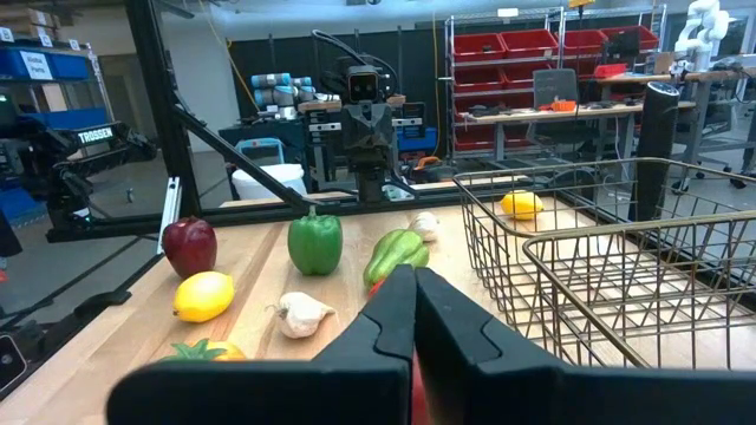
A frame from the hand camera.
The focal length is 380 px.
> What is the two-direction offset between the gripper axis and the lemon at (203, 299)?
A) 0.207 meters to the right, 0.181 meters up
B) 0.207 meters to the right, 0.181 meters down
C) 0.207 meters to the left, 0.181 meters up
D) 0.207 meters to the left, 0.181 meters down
D) 0.207 meters to the left, 0.181 meters down
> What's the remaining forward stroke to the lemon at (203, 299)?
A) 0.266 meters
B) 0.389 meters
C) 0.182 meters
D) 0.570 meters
A) 0.266 meters
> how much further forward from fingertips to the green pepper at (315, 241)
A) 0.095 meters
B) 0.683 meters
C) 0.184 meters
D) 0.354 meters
D) 0.354 meters
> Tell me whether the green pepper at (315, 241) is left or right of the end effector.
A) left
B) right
A) left
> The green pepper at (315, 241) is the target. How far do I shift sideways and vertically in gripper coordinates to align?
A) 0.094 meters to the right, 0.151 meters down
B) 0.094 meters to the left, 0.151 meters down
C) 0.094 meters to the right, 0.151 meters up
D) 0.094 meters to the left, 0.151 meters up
B) 0.094 meters to the left, 0.151 meters down
